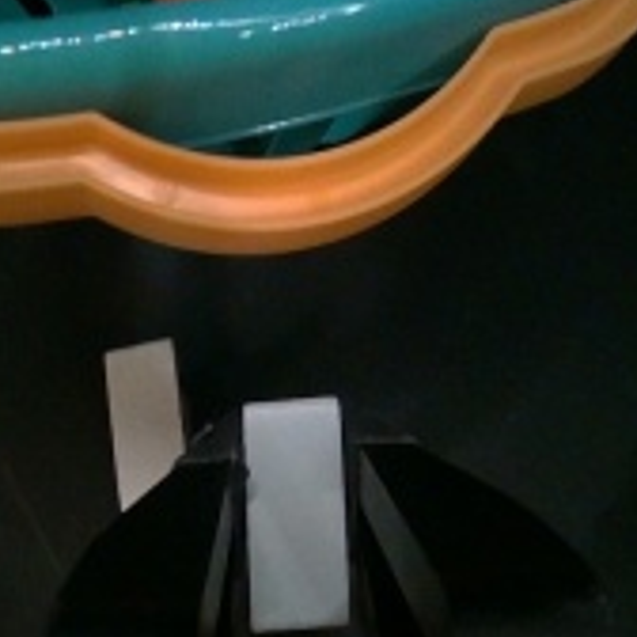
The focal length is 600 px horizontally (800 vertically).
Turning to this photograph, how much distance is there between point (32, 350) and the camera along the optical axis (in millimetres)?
182

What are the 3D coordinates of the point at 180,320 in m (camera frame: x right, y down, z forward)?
(-0.044, 0.001, 0.188)

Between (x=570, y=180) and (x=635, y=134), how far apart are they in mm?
28

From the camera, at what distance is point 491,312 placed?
7.93 inches

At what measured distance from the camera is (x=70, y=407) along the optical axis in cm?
18.1

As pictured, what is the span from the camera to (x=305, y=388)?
188 mm

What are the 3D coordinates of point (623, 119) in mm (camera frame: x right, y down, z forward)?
(106, -52, 221)

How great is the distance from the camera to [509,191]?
8.28 inches

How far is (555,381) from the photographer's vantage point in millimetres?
200

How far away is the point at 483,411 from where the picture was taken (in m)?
0.195

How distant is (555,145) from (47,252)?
17.4cm

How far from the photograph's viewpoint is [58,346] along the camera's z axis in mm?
183

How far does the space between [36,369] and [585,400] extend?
0.582 feet

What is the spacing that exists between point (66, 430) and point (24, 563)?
0.033 metres

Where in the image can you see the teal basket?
(229,89)
